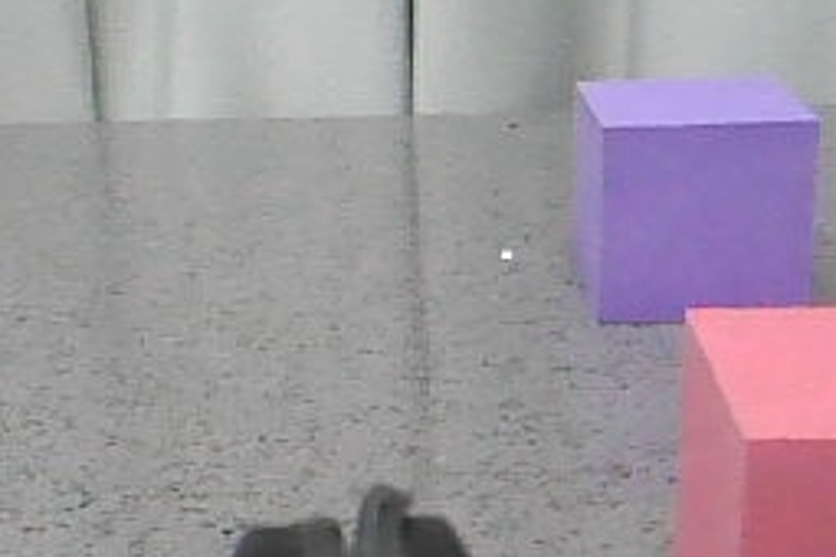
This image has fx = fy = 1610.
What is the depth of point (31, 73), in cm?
69.7
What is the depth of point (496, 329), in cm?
47.0
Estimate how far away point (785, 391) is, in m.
0.27
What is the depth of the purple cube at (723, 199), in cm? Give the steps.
True size ≈ 6.5 cm
Endpoints: (578, 199), (814, 199)
Size in pixels = 814 − 578 = 236 px
Distance from the camera = focal length × true size / size in pixels = 1610 × 6.5 / 236 = 44.3 cm
